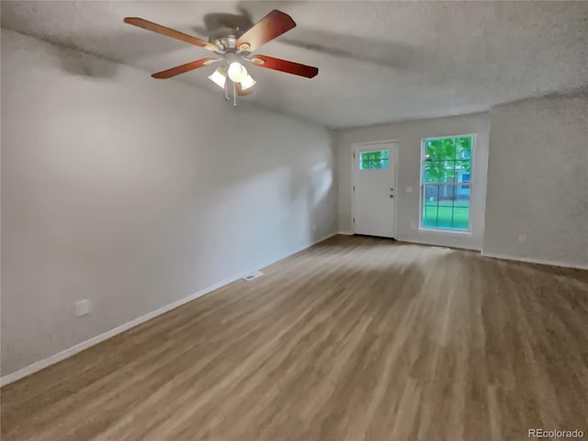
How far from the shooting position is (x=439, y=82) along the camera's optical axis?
3070 millimetres

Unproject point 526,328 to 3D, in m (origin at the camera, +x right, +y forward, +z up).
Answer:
(2.00, 2.43, -0.93)

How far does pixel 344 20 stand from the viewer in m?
1.83

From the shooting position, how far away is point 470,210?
4.91m

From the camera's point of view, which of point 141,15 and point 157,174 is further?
point 157,174

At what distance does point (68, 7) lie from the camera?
5.45 ft

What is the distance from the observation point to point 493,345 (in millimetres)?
2203

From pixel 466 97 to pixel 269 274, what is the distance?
11.5 feet

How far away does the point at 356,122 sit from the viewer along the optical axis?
5.27 meters

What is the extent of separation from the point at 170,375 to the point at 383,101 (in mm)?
3840

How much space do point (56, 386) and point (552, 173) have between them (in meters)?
5.78

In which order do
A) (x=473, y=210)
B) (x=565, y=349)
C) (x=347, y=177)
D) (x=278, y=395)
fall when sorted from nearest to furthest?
(x=278, y=395)
(x=565, y=349)
(x=473, y=210)
(x=347, y=177)

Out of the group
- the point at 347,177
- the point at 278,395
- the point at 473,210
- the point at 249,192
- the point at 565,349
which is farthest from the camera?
the point at 347,177

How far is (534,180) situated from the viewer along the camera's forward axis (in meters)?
4.02

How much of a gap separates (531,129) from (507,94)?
0.77 m

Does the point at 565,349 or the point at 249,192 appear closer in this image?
the point at 565,349

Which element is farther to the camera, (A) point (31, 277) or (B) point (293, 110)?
(B) point (293, 110)

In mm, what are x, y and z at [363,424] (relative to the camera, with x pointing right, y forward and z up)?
(376, 1537, -1108)

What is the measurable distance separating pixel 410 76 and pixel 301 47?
130 cm

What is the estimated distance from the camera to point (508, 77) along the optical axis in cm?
298

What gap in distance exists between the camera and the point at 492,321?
2.56 meters

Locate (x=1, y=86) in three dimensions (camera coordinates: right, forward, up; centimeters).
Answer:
(-187, 181, 85)

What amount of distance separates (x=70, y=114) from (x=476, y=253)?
217 inches
